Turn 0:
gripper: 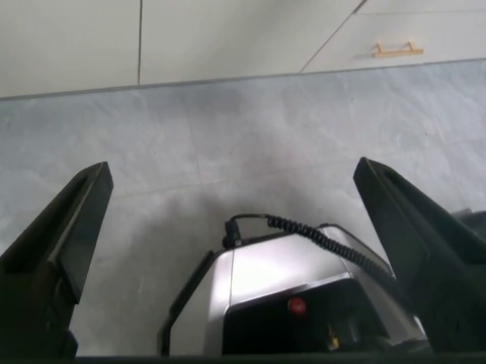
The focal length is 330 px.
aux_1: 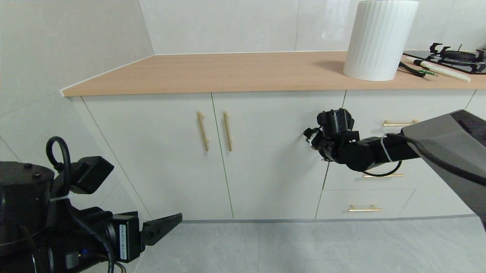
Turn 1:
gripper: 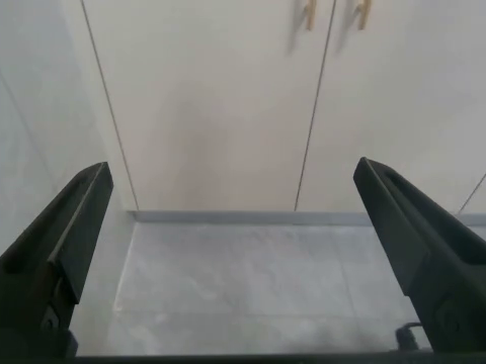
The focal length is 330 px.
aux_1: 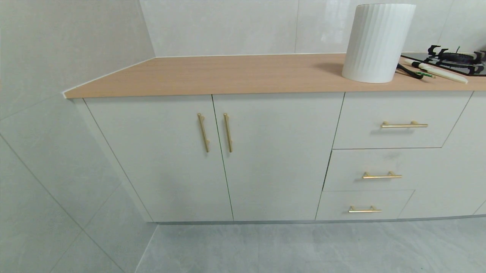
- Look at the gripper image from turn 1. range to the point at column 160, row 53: 0.54 metres
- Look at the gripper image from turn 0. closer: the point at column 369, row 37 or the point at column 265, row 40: The point at column 265, row 40
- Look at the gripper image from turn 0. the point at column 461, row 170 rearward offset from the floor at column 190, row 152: 0.26 metres
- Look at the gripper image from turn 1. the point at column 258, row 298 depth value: 0.78 metres
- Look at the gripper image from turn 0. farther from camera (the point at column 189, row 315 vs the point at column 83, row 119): The point at column 83, row 119
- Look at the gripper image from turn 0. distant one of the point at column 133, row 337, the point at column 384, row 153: The point at column 384, row 153
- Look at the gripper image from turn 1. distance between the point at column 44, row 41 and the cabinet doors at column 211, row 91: 0.27 metres
